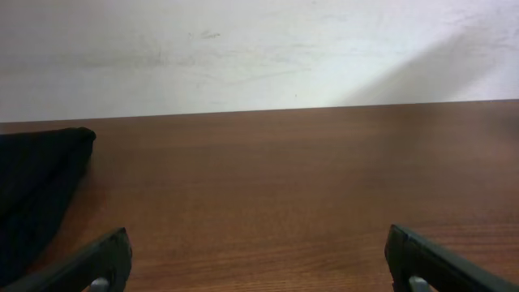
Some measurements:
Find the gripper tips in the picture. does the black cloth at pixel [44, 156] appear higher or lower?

higher

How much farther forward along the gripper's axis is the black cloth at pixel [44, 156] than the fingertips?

approximately 8.5 in

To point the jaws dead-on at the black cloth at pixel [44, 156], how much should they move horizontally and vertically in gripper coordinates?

left: 10.6 in, then down: 3.3 in

